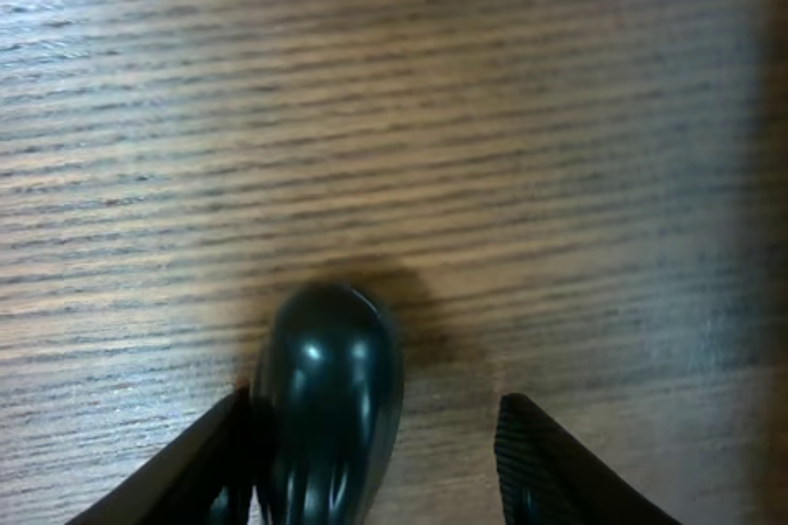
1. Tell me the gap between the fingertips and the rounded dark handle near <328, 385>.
0.8 inches
